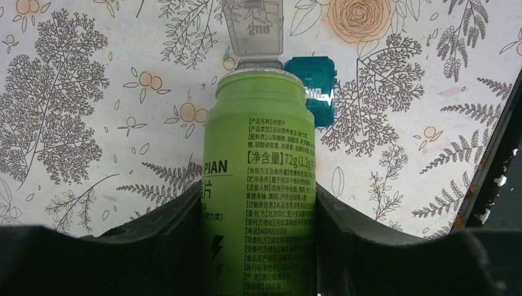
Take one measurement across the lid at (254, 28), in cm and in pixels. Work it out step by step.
Real size ~ 3.5 cm
Endpoints: (228, 29), (281, 28)
Size in pixels = sqrt((281 - 228)**2 + (29 - 28)**2) = 53 px
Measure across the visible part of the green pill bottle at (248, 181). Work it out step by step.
Real size ~ 4.5 cm
Endpoints: (201, 182), (314, 181)
Size in pixels = sqrt((314 - 201)**2 + (182 - 181)**2) = 113 px
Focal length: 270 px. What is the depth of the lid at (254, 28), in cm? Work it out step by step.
Depth = focal length * real size / size in pixels = 270 * 3.5 / 53 = 17.8 cm
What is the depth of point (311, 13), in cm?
16.8
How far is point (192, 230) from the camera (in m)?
0.101
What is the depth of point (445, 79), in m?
0.168
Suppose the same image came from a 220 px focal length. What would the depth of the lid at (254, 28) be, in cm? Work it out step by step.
Depth = focal length * real size / size in pixels = 220 * 3.5 / 53 = 14.5 cm
